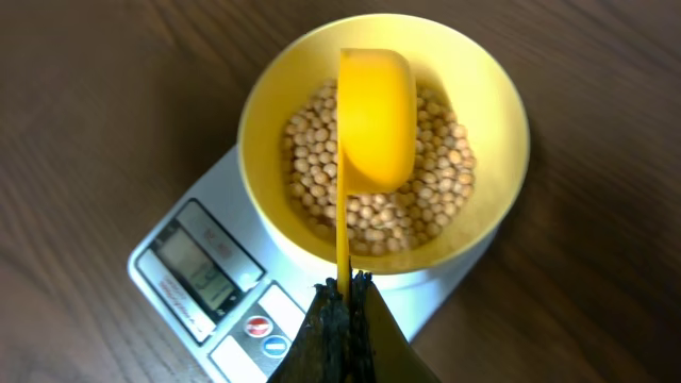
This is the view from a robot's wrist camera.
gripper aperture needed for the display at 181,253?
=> 1.8 cm
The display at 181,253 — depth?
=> 20.3 cm
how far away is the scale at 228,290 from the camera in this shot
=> 19.3 cm
